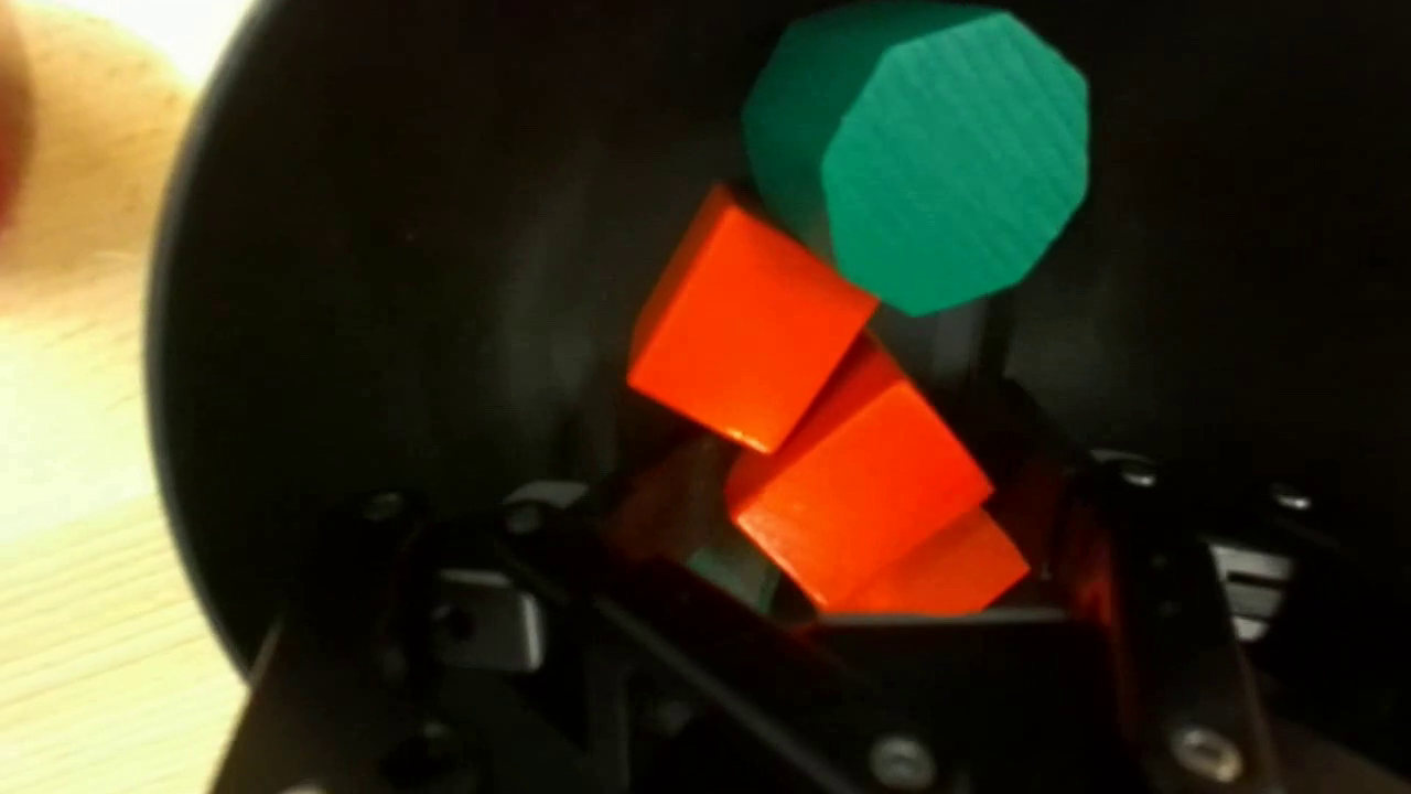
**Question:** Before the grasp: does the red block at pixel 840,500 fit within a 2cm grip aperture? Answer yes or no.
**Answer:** no

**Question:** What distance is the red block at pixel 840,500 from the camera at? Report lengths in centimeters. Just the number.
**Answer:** 14.2

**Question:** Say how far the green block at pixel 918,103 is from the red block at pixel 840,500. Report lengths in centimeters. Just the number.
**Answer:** 7.0

